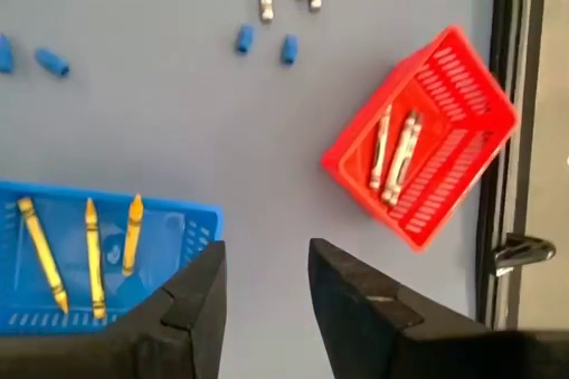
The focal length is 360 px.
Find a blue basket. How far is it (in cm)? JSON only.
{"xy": [7, 305], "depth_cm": 25.8}
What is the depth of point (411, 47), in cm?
34.0
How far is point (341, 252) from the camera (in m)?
0.094
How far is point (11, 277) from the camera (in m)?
0.262
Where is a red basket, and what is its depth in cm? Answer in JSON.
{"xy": [439, 83], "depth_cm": 32.6}
